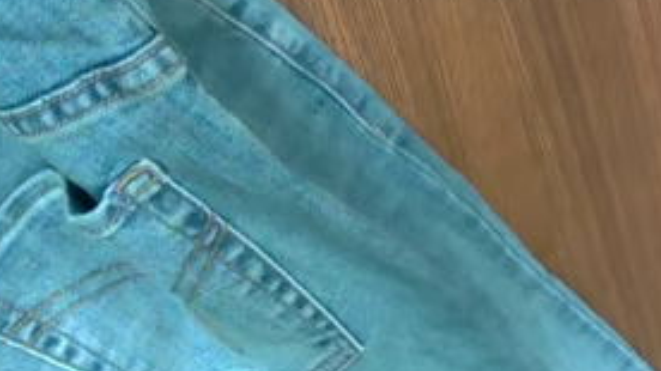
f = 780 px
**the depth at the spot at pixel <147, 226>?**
11.7 inches

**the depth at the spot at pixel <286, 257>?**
12.9 inches

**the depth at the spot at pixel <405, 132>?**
14.6 inches

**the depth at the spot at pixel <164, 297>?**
12.2 inches

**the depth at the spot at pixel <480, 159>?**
15.7 inches

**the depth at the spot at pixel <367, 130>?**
14.2 inches

